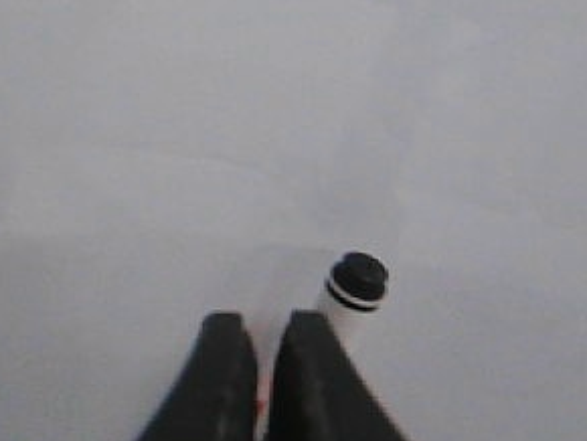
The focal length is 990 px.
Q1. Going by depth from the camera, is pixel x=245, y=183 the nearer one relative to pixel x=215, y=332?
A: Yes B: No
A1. B

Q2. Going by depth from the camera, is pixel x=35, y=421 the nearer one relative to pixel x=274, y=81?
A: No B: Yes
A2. A

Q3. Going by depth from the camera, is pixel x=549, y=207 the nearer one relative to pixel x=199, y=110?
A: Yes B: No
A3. B

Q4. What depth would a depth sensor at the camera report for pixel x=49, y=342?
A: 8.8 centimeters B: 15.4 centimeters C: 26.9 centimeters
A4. C

